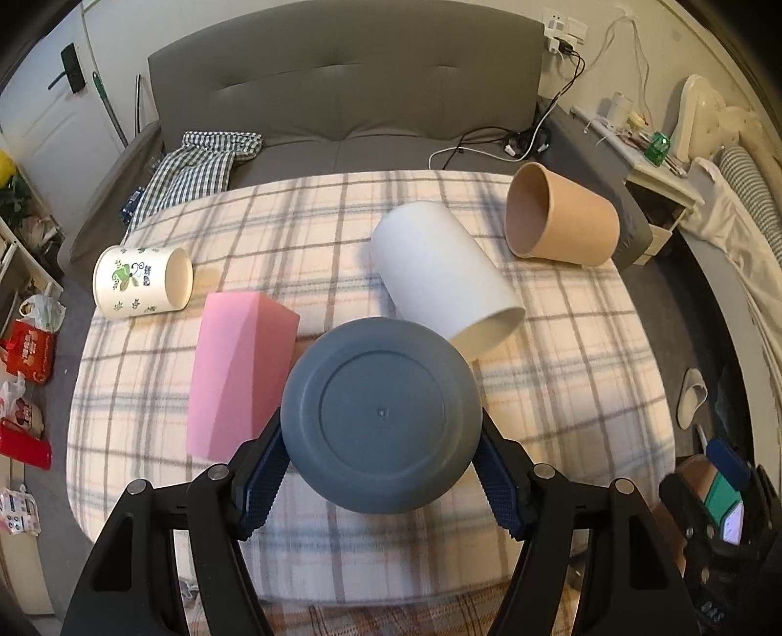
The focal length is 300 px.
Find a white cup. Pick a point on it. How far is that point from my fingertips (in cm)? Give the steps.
Where the fingertips would meet: at (379, 413), depth ≈ 13.1 cm
White cup: at (442, 276), depth ≈ 15.8 cm
Forward = object depth − fingertip depth = 15.8 − 13.1 = 2.7 cm
Right of the fingertips ≈ 3.4 cm
Down from the fingertips ≈ -6.7 cm
Total distance = √(forward² + right² + down²) = √(2.7² + 3.4² + (-6.7)²) = 8.0 cm
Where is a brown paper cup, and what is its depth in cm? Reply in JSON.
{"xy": [561, 220], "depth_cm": 19.0}
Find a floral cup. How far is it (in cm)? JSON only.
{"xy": [142, 281], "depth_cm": 18.2}
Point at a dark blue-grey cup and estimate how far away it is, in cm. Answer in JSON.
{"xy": [380, 415], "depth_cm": 8.1}
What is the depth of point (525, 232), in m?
0.245
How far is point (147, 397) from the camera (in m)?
0.190
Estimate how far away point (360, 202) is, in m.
0.286
